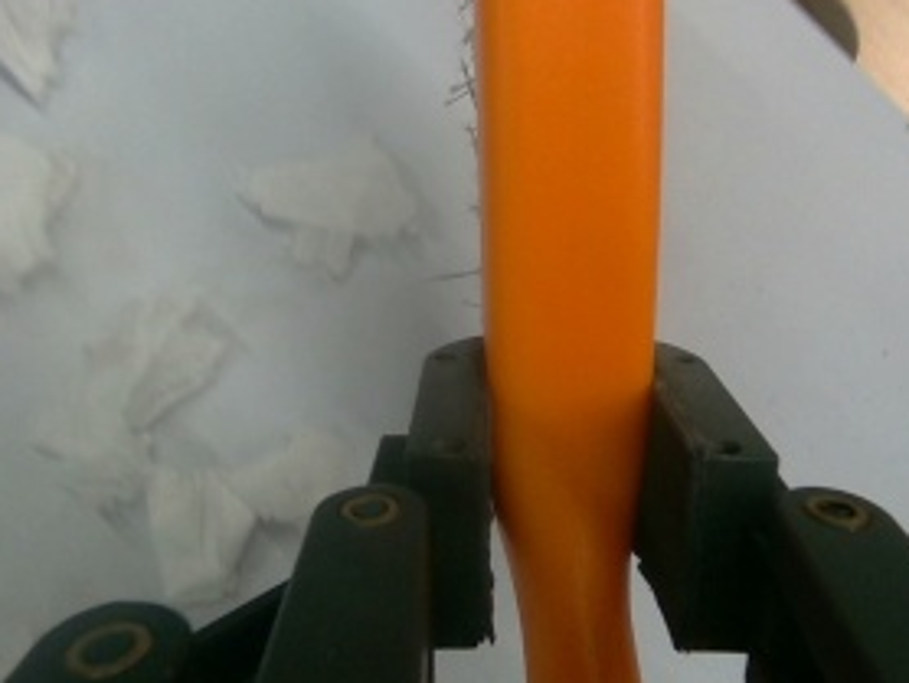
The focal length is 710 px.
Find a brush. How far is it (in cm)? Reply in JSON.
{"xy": [567, 165], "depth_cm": 8.2}
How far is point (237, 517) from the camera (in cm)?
17.2
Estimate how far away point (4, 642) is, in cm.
16.3
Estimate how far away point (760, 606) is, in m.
0.08
